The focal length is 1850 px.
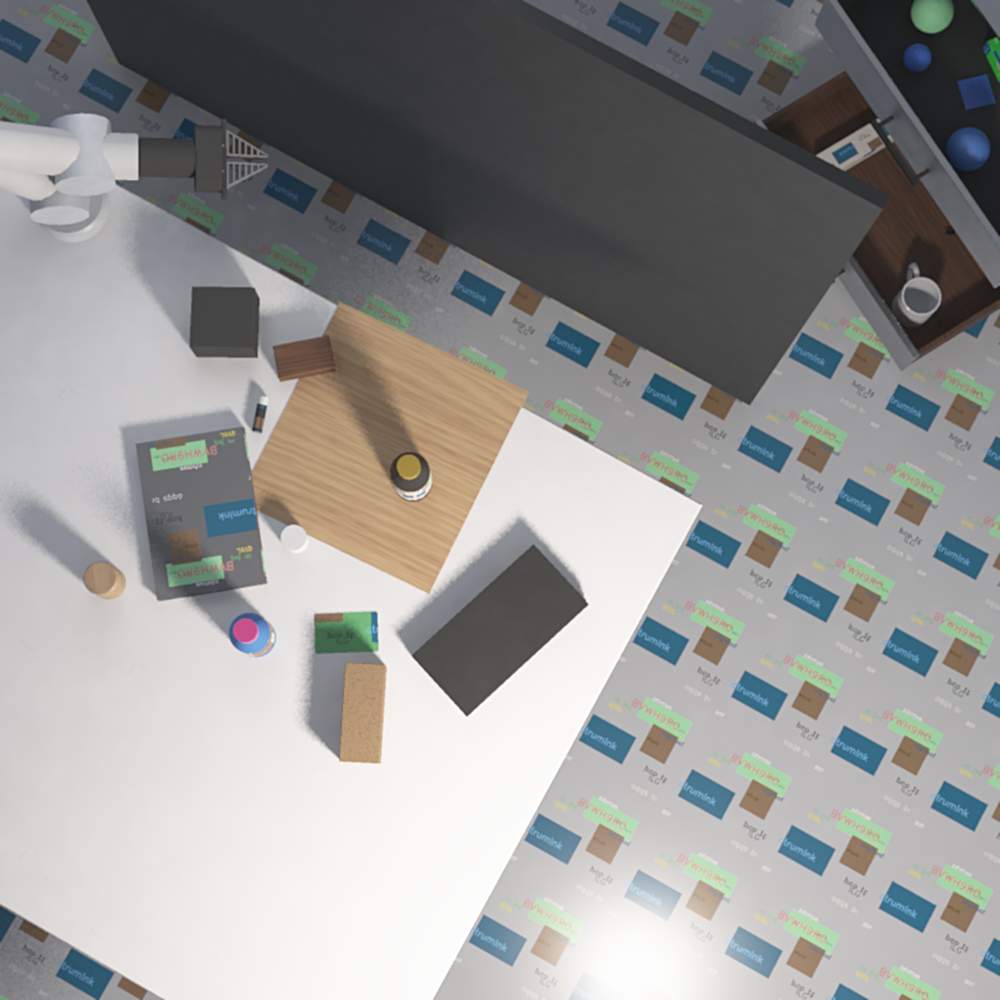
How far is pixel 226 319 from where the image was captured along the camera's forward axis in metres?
2.49

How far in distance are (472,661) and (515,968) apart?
3.112 feet

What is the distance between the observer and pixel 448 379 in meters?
2.54

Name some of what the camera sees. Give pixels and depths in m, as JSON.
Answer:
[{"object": "battery", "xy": [260, 414], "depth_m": 2.521}, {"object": "bottle", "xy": [252, 635], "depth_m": 2.370}]

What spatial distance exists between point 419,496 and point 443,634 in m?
0.19

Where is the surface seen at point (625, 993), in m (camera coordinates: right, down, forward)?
(0.216, 0.848, 3.187)

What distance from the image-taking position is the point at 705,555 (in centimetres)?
330.4

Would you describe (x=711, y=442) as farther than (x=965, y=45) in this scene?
Yes

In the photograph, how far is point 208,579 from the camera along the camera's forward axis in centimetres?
248.4

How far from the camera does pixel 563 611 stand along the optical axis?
97.07 inches

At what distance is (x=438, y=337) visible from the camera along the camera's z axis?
3.36 metres

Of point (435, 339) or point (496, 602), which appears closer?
point (496, 602)

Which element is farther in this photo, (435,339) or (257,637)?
(435,339)

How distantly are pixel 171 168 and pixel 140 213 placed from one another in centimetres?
16.6

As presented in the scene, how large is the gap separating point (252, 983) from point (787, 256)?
3.954 ft

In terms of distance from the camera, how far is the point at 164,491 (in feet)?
8.21

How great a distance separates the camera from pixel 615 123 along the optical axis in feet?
7.90

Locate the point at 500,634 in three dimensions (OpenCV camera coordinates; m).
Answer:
(0.001, 0.179, 2.460)
